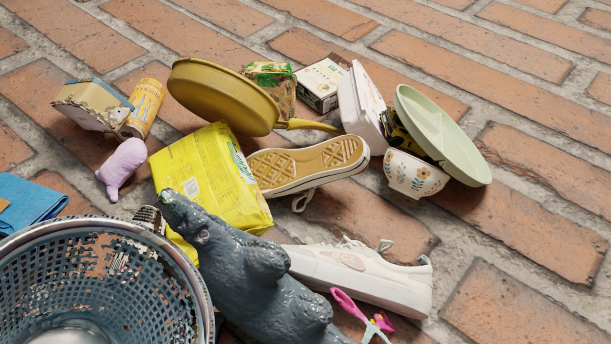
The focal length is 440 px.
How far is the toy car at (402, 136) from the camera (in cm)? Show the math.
Endpoints: (387, 106), (433, 164)
Real size ≈ 13.2 cm
Size in the image = √((433 − 387)² + (164 − 106)²) = 74 px
Depth = focal length × real size ÷ size in the image = 440 × 13.2 ÷ 74 = 78.5 cm
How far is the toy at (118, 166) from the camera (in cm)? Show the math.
Endpoints: (143, 141), (107, 193)
Real size ≈ 10.7 cm
Size in the image = √((143 − 107)² + (193 − 141)²) = 63 px
Depth = focal length × real size ÷ size in the image = 440 × 10.7 ÷ 63 = 74.7 cm
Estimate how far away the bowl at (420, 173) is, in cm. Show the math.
Endpoints: (383, 157), (444, 186)
Real size ≈ 11.4 cm
Size in the image = √((444 − 383)² + (186 − 157)²) = 68 px
Depth = focal length × real size ÷ size in the image = 440 × 11.4 ÷ 68 = 73.8 cm
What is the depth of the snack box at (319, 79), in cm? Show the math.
Endpoints: (327, 54), (326, 113)
Real size ≈ 12.4 cm
Size in the image = √((327 − 326)² + (113 − 54)²) = 59 px
Depth = focal length × real size ÷ size in the image = 440 × 12.4 ÷ 59 = 92.5 cm
